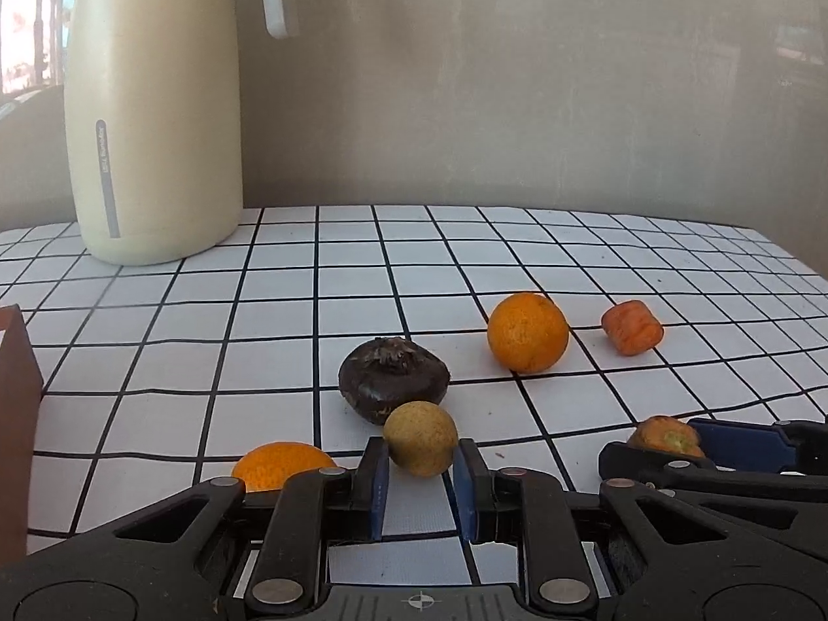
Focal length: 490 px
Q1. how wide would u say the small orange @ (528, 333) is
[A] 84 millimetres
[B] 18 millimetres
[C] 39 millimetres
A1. [C]

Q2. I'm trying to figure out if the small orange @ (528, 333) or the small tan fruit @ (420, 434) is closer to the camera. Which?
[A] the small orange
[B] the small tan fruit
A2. [B]

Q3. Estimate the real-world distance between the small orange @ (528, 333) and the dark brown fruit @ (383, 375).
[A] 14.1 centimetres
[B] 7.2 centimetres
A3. [B]

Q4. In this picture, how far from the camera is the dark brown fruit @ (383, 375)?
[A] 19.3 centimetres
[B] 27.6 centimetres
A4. [A]

